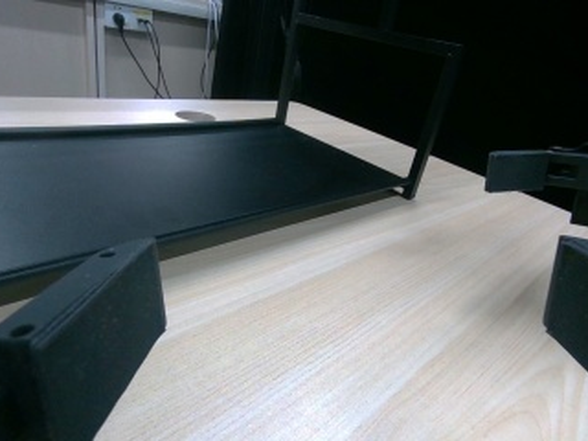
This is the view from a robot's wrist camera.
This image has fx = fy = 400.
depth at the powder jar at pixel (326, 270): no powder jar in this image
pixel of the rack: (116, 184)
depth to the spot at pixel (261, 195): 30.5 centimetres
